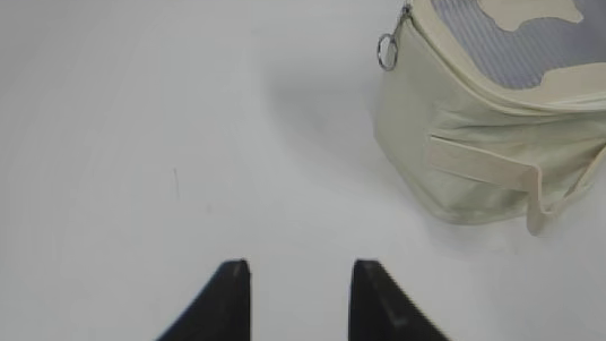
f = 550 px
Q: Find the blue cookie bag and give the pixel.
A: I can't find the blue cookie bag in this picture.
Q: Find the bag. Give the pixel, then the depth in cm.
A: 491,135, 37.2 cm
